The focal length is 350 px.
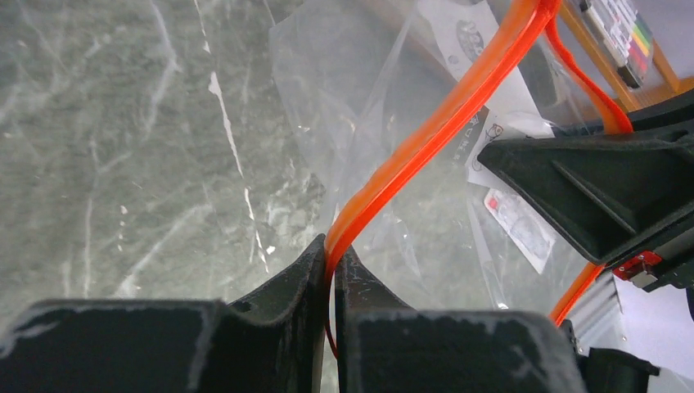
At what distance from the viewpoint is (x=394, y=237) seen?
42.3 cm

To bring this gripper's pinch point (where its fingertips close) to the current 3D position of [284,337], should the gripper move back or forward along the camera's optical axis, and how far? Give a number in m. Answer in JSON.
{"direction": "back", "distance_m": 0.099}

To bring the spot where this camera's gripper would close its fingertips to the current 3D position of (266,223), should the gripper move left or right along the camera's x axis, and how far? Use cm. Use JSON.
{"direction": "left", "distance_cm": 7.2}

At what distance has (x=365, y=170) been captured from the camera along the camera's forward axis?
0.404 m

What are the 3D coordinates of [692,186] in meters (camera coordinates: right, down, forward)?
(0.146, -0.005, 0.147)

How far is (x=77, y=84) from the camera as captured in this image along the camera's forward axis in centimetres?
27.5

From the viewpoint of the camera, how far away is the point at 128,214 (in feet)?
0.934

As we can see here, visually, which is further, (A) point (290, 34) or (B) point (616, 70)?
(B) point (616, 70)

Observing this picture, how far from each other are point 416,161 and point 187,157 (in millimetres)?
257

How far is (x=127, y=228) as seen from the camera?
11.18 inches

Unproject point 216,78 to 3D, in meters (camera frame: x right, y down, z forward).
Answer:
(-0.122, -0.114, 0.332)

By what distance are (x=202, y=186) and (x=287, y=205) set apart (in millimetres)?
83

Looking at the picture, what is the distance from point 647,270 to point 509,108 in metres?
0.098

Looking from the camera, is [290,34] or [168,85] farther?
[290,34]

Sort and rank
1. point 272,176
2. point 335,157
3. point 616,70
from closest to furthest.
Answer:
point 272,176 < point 335,157 < point 616,70

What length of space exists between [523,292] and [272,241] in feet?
1.351

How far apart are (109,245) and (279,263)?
143 mm

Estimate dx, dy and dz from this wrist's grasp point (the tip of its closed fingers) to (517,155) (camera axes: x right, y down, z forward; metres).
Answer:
(0.093, -0.039, 0.029)

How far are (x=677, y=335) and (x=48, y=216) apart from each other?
928 mm

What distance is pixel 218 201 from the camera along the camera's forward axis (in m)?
0.323

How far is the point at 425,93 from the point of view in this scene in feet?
1.485

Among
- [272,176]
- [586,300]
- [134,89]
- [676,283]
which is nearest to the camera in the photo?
[676,283]

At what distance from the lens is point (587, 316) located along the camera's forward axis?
63.3cm

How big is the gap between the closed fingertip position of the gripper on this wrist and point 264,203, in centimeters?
21.0

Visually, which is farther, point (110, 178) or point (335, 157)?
point (335, 157)

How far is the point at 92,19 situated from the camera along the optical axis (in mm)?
284

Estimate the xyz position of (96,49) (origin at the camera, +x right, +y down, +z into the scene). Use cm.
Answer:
(-20.3, -12.1, 28.4)
